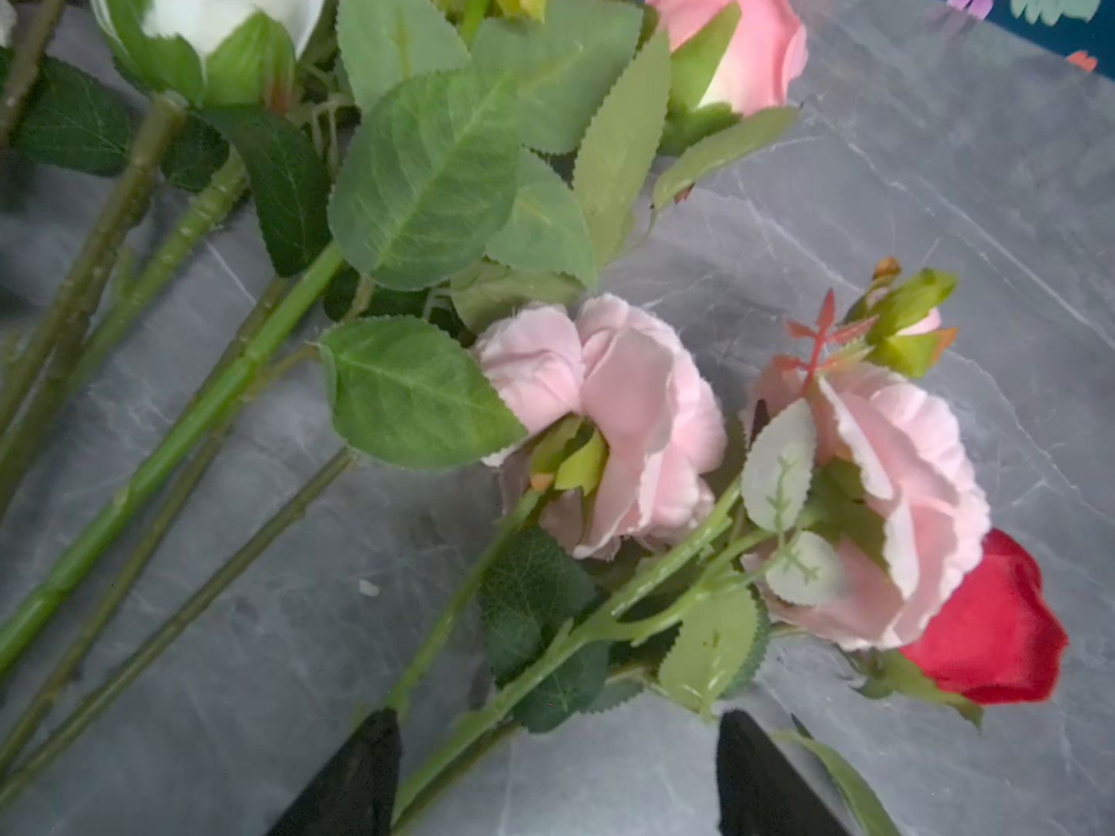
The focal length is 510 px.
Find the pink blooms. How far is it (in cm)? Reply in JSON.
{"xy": [621, 428], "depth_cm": 13.2}
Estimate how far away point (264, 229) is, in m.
0.132
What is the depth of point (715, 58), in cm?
16.4
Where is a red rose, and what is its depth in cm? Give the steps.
Pixel: (987, 619)
Endpoints: (959, 694), (1041, 586)
Size in the image = √((1041 - 959)² + (694 - 586)²) = 136 px
True size ≈ 3.7 cm
Distance from the camera = focal length × true size / size in the image = 510 × 3.7 / 136 = 13.9 cm
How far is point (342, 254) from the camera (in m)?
0.128
